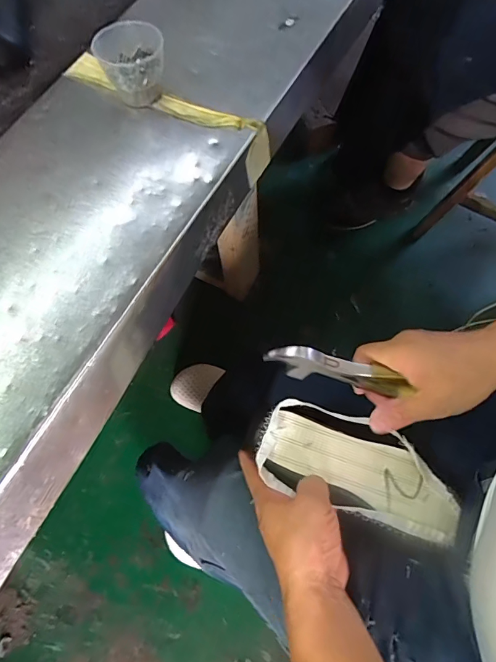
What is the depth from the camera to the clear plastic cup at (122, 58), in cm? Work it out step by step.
Opposite edges: (134, 20), (134, 107)
Physical span across the view: about 8.4 cm
Span in pixels = 107 - 20 = 87 px
Focal length: about 420 px
Distance from the camera = focal length * physical span / span in pixels = 420 * 8.4 / 87 = 40.6 cm
